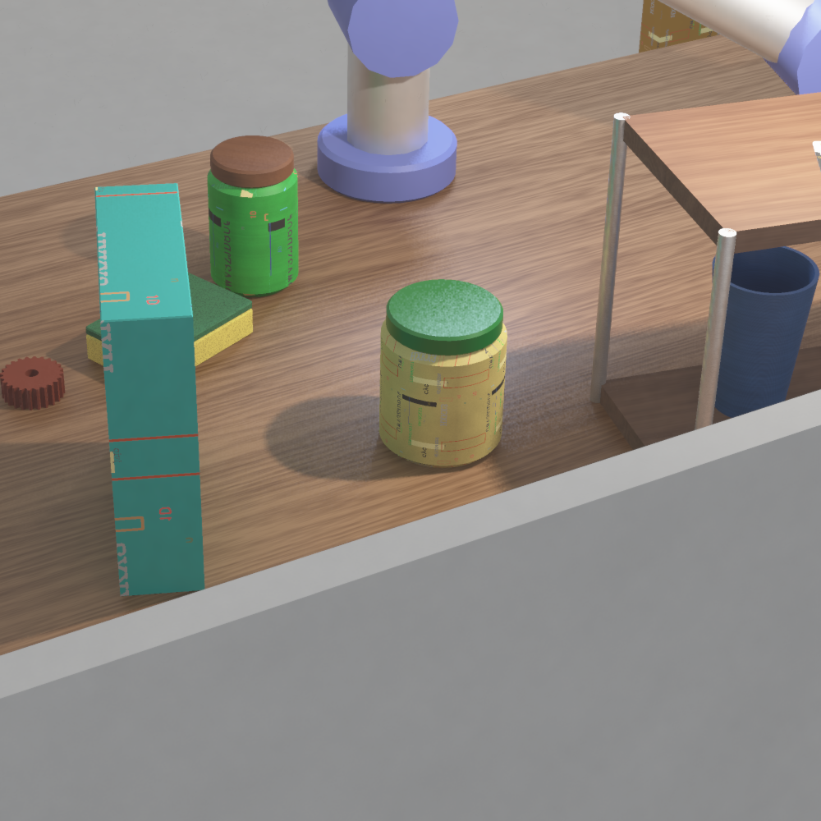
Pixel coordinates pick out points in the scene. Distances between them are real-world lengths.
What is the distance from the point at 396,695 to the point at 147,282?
1.697 feet

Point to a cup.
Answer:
(763, 327)

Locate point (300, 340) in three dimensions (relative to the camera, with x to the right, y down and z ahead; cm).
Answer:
(-8.4, -5.3, 155.0)

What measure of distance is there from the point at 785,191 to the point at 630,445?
0.793 feet

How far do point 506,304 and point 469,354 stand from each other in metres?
0.24

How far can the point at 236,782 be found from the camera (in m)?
0.73

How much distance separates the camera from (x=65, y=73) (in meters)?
4.00

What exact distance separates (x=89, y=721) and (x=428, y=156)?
1.10 metres

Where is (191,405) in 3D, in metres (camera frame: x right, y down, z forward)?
(-0.131, -0.003, 1.217)

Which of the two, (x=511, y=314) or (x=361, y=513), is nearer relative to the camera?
(x=361, y=513)

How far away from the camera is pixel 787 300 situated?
1.38 m

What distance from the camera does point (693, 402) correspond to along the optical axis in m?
1.46

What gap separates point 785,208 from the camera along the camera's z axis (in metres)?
1.26

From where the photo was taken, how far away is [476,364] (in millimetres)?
1367

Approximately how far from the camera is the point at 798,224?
4.093 ft

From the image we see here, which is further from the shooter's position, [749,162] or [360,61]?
[360,61]

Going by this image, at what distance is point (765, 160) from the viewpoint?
1316 millimetres

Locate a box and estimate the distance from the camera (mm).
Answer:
(149, 388), 1207 mm

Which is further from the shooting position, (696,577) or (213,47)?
(213,47)
